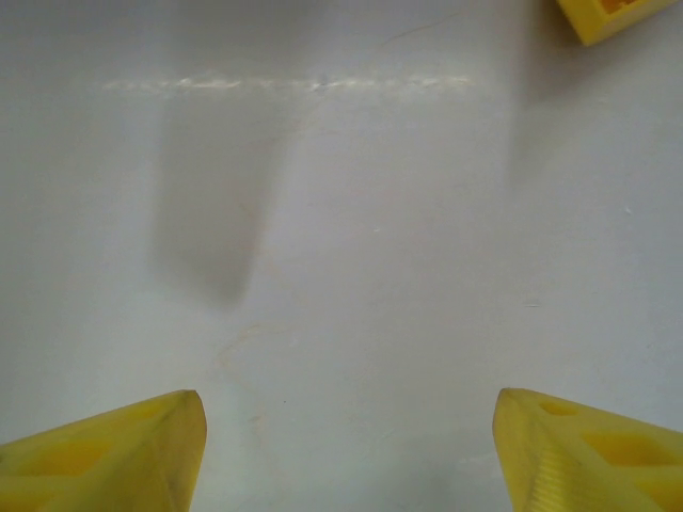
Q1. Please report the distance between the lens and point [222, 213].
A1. about 11.1 cm

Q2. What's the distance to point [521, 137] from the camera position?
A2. about 12.6 cm

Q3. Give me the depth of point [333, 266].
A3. about 11.3 cm

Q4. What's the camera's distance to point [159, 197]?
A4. about 10.9 cm

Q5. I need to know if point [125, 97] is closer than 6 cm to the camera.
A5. no

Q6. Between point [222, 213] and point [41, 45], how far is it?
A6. about 6.4 cm

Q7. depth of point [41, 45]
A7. about 10.8 cm

